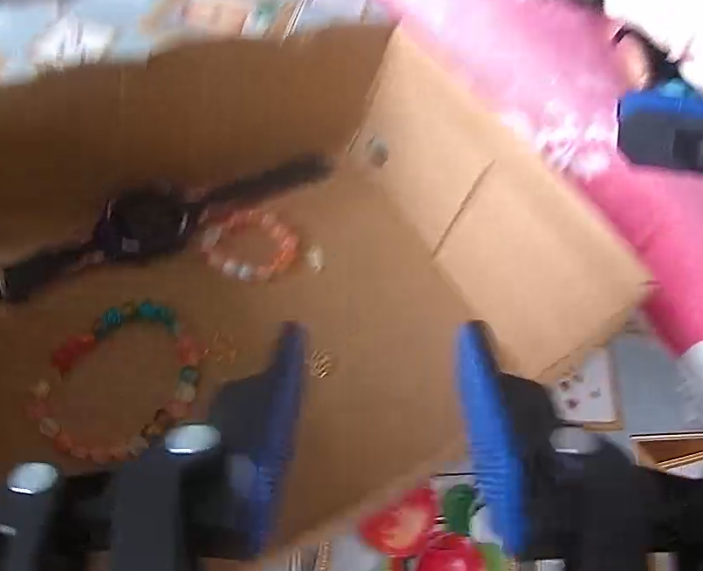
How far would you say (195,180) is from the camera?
0.318 metres

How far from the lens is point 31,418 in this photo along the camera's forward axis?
21.7 cm

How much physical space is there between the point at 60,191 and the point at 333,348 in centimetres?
17.4

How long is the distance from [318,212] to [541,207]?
0.144m

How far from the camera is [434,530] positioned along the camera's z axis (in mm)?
251

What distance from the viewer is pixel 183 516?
68 mm

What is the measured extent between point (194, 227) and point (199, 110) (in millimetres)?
68

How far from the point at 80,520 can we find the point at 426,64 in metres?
0.293

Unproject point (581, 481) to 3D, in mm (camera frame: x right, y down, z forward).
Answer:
(33, 30, 71)

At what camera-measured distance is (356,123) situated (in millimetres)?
366

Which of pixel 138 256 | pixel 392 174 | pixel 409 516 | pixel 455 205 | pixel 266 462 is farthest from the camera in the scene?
pixel 392 174

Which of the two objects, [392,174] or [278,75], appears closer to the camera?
[278,75]

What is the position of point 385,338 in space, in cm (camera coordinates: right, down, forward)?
(1.9, 3.1, 30.6)

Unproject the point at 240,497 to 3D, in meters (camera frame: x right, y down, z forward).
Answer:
(-0.017, 0.032, 0.076)

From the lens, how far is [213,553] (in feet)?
0.242

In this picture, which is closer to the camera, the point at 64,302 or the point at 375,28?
the point at 64,302

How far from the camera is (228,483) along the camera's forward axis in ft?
0.255

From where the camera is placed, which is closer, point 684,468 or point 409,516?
point 409,516

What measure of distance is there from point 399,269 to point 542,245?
0.318 feet

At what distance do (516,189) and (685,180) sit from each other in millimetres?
320

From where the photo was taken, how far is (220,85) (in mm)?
271

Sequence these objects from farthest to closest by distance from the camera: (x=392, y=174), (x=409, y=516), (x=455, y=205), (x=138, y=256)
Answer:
(x=392, y=174) → (x=455, y=205) → (x=138, y=256) → (x=409, y=516)

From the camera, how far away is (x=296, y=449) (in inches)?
10.03
